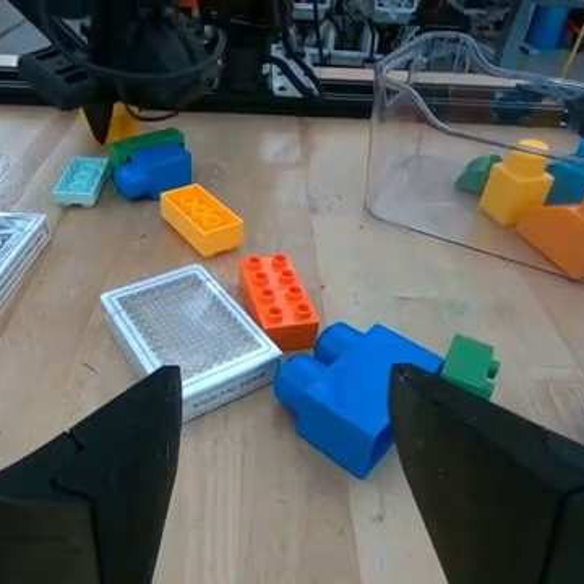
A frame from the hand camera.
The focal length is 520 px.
Question: If air were blown at the green brick at pixel <469, 365> from the photo's middle outward, which way would the green brick at pixel <469, 365> be pushed, right or left?
Answer: right

Question: Does moving the blue brick at pixel <330, 383> leftward, as the camera sees it, eat into the gap between it and the green brick at pixel <469, 365>?
Answer: no

